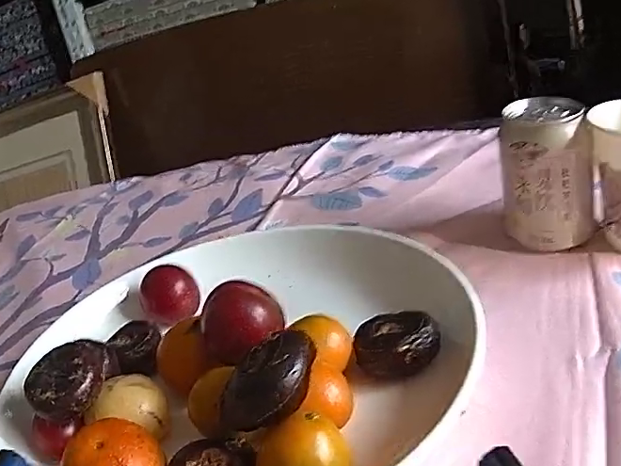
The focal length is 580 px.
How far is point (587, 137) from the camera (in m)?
0.304
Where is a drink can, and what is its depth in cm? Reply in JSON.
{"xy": [543, 131], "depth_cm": 30.5}
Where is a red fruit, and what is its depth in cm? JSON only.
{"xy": [240, 313], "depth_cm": 25.5}
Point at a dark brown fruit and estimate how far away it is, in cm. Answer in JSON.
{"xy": [396, 344], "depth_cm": 26.2}
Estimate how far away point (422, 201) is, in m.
0.442
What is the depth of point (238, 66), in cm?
112.9
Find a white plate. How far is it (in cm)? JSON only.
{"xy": [349, 276], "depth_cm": 35.4}
